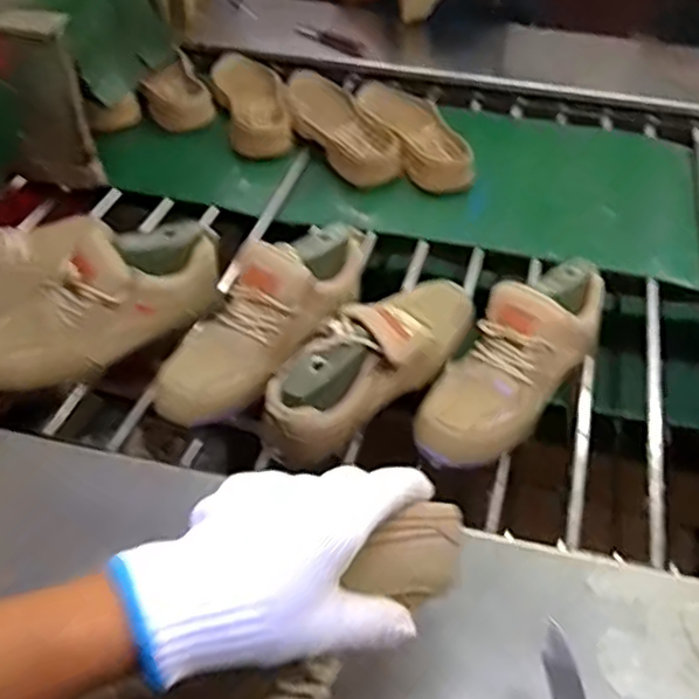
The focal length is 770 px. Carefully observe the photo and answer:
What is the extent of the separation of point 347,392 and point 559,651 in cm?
28.2

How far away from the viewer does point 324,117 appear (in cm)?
108.9

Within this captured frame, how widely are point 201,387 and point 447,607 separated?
0.294 m

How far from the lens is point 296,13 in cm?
134.4

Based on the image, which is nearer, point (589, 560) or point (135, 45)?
point (589, 560)

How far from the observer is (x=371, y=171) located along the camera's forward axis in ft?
3.339

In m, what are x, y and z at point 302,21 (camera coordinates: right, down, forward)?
(-0.084, -0.584, 1.328)

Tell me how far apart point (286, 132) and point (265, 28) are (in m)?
0.338

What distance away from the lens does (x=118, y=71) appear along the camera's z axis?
1088 millimetres

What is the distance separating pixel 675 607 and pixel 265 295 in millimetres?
438

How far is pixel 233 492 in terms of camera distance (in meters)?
0.454

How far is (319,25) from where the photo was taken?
1.325 metres

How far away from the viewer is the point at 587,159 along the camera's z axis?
1090mm

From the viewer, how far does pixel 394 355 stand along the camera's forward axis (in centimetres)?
69.5

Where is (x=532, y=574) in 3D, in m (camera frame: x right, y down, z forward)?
(0.143, 0.173, 0.613)

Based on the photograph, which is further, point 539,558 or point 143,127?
point 143,127

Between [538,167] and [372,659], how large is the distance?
2.378 ft

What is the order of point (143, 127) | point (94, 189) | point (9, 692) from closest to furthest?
point (9, 692) → point (94, 189) → point (143, 127)

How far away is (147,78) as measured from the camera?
3.727 feet

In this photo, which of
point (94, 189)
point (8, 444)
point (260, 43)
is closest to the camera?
point (8, 444)

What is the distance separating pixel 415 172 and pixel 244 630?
739 millimetres

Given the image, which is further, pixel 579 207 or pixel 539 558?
pixel 579 207

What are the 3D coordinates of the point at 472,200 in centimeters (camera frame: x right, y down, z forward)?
(17.0, -20.5, 103.4)
